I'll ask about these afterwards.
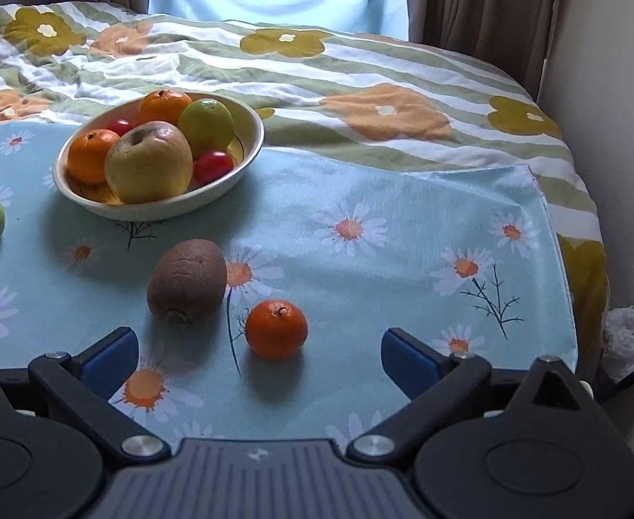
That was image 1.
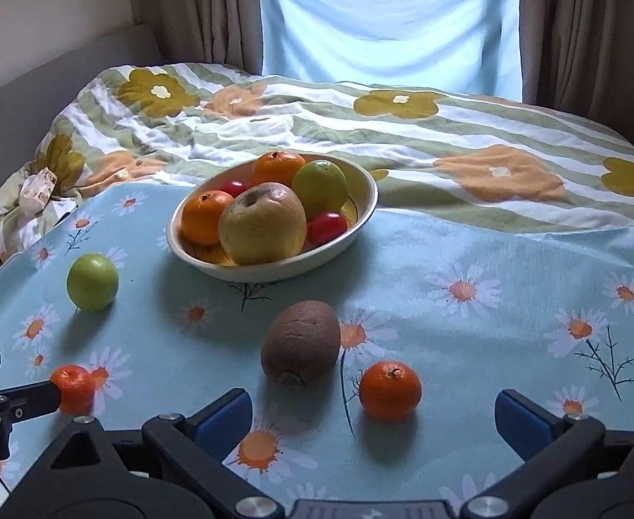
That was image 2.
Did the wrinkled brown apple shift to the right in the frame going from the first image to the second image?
yes
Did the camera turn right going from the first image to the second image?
no
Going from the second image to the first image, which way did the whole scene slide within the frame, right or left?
left
